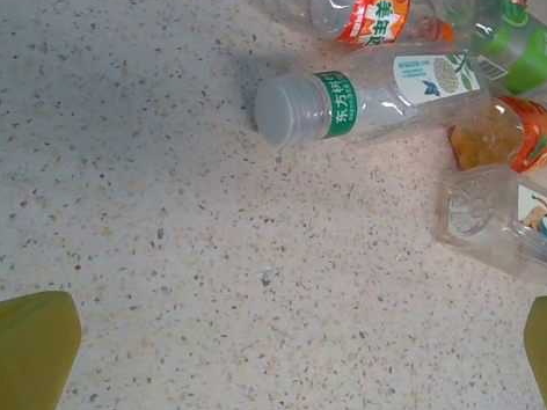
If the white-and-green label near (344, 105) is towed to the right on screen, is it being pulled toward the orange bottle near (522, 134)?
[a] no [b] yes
[b]
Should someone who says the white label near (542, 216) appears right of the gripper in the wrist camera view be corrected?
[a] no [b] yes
[a]
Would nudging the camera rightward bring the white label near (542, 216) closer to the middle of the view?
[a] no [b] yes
[b]
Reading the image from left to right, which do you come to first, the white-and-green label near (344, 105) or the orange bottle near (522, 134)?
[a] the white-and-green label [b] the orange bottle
[a]
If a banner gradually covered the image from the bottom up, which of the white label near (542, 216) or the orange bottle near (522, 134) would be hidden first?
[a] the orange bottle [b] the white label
[b]
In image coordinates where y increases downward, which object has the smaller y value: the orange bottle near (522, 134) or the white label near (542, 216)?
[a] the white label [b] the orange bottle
[b]
